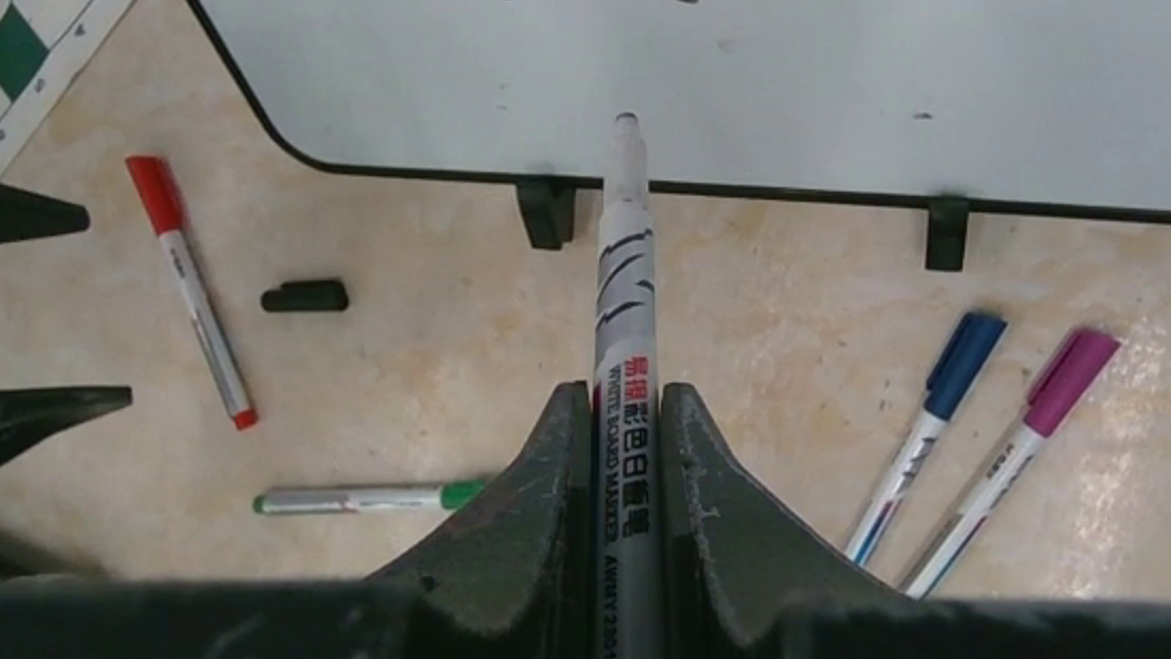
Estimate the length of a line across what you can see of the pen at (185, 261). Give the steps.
Actual size: about 13.9 cm
Endpoints: (143, 156), (252, 426)
Size in the image = sqrt((252 - 143)^2 + (426 - 156)^2) = 291 px
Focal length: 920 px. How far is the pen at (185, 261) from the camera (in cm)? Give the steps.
Distance from the camera = focal length * actual size / size in the image = 920 * 13.9 / 291 = 43.9 cm
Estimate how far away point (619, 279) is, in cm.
15.0
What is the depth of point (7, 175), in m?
0.470
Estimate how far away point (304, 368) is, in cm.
42.1
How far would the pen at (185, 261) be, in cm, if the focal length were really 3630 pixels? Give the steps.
Distance from the camera = focal length * actual size / size in the image = 3630 * 13.9 / 291 = 173.4 cm
